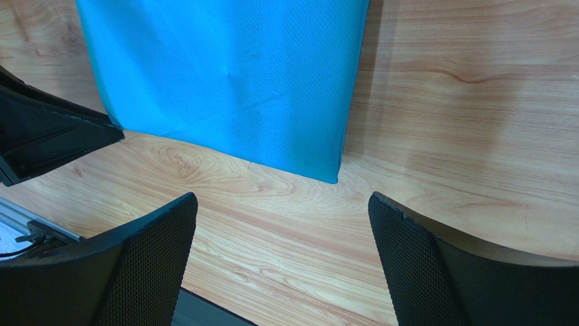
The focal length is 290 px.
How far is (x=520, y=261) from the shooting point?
0.062 m

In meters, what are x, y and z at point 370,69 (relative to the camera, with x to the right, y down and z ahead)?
(0.047, -0.052, 0.162)

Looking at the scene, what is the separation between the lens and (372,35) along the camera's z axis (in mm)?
156

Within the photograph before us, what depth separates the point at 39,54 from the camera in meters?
0.321

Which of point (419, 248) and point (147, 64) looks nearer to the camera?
point (419, 248)

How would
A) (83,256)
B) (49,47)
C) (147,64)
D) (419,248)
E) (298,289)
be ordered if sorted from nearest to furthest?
(83,256) → (419,248) → (147,64) → (298,289) → (49,47)

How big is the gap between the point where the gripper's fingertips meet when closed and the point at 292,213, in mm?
78

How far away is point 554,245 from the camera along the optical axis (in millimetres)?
148

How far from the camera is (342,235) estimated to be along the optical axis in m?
0.209

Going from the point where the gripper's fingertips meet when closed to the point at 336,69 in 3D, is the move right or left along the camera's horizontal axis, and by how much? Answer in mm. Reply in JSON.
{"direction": "right", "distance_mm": 27}

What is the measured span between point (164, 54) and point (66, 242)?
406 mm

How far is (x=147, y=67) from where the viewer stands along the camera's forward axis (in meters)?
0.210

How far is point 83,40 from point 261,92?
0.220m

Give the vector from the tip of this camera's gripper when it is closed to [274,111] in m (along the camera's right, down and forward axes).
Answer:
(-0.006, -0.047, 0.024)

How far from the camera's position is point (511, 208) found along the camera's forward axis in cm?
15.2

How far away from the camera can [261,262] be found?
26.0 centimetres

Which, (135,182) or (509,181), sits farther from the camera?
(135,182)

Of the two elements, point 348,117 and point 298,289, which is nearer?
point 348,117

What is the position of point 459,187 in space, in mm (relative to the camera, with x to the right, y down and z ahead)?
(96, 14, 161)

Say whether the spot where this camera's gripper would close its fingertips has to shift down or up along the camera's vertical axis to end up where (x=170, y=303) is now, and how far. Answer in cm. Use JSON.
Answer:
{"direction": "down", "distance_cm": 3.9}

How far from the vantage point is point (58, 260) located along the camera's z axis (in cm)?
6.5

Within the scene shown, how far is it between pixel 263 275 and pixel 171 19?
0.710ft

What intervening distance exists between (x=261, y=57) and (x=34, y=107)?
0.607 ft

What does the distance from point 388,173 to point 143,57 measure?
187 millimetres

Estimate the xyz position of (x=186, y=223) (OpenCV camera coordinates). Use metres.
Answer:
(-0.045, 0.028, 0.132)

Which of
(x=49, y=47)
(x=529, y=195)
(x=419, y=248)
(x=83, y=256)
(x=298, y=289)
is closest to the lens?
(x=83, y=256)
